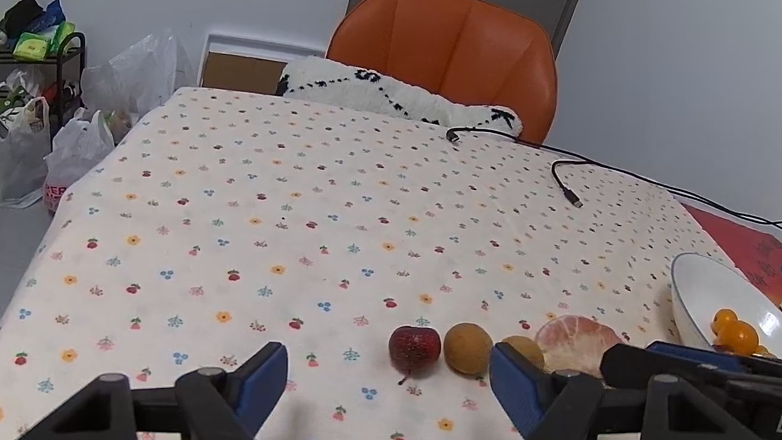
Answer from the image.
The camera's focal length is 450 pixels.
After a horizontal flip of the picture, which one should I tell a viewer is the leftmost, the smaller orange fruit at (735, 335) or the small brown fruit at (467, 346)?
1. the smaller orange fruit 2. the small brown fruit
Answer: 1. the smaller orange fruit
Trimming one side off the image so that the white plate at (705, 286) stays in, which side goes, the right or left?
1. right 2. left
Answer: 2. left
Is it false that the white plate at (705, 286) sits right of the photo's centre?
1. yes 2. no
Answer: 2. no
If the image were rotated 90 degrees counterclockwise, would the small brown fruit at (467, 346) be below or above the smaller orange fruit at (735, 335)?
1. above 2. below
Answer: 2. below
